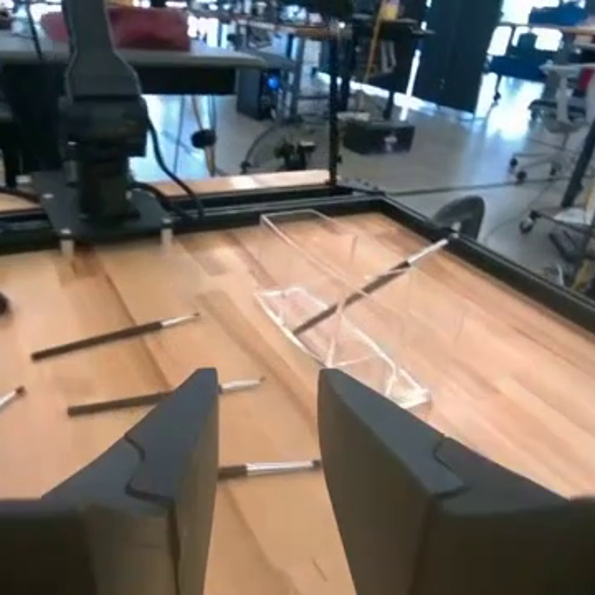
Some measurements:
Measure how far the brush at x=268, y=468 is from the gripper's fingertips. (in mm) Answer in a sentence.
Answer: From the fingertips, the distance to the brush at x=268, y=468 comes to 223 mm.
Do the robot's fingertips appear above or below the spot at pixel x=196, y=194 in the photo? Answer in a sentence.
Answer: The robot's fingertips appear below the spot at pixel x=196, y=194 in the photo.
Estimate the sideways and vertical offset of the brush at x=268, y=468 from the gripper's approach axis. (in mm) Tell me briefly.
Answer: Go 17 mm to the right and 148 mm down.
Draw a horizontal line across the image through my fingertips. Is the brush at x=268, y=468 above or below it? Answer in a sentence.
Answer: In the image, the brush at x=268, y=468 is below the fingertips.
